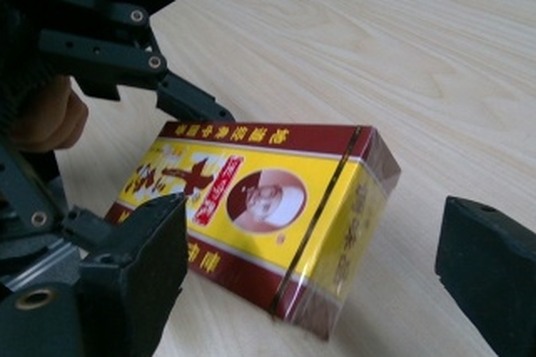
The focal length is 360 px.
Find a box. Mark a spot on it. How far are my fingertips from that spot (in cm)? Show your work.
Where the fingertips would meet: at (305, 209), depth: about 11.2 cm
Box: at (286, 184), depth: about 11.3 cm
Ahead = object depth - fingertip depth = 11.3 - 11.2 = 0.1 cm
Right of the fingertips: about -0.6 cm
Down from the fingertips: about -0.8 cm
Straight-line distance = sqrt(ahead^2 + right^2 + down^2) = sqrt(0.1^2 + (-0.6)^2 + (-0.8)^2) = 1.0 cm
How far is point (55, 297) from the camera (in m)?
0.063
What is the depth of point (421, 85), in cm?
22.9
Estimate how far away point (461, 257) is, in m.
0.086
